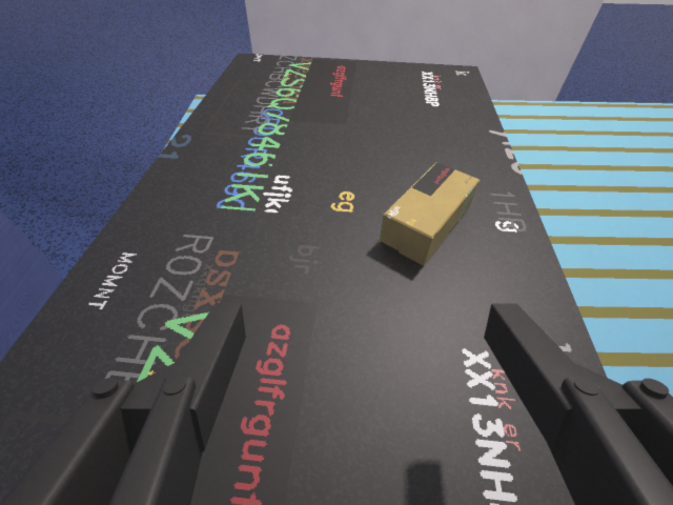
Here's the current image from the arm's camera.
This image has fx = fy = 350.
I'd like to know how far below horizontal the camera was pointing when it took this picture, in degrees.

48°.

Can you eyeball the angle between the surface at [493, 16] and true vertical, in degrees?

0°.

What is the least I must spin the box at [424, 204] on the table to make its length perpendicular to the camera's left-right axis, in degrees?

36°.

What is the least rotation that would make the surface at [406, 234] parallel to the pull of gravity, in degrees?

0°.

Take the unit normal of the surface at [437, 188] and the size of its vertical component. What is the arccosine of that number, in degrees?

0°.

